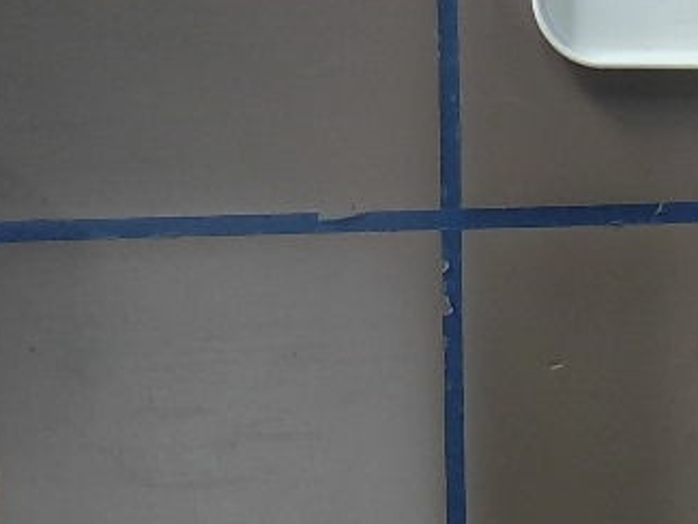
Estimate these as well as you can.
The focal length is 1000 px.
Could you tell me how far apart point [527, 248] and point [510, 413] really are?
[1] 0.082 metres
[2] 0.139 metres
[3] 0.049 metres
Answer: [1] 0.082 metres
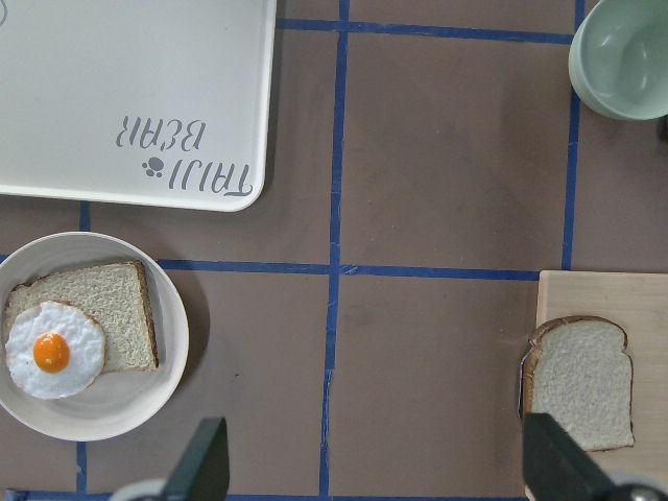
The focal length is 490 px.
Could you tell me how far apart the round off-white plate at [172, 359] and point [612, 93] really are?
[1] 1.460 metres
[2] 0.856 metres
[3] 2.490 metres
[4] 0.502 metres
Answer: [4] 0.502 metres
